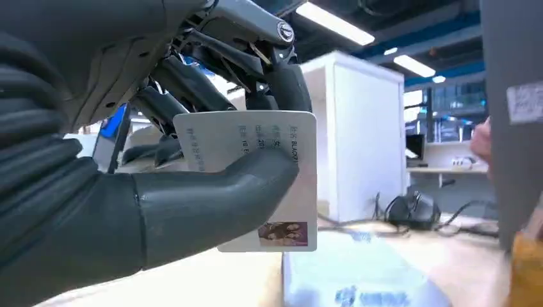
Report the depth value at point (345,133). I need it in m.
0.368 meters, roughly.

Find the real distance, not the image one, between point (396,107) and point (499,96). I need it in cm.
That's roughly 21.6 centimeters.

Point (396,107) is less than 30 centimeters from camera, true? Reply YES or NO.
NO

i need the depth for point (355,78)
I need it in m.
The camera is 0.383 meters from point (355,78).

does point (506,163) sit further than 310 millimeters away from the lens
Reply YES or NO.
NO

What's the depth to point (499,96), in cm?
Depth: 22.1 centimeters.

